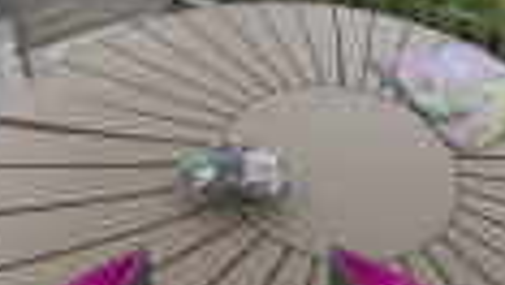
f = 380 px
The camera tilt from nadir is 49°.
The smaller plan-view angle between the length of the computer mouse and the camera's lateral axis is 1°.
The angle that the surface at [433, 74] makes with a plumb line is 90°.
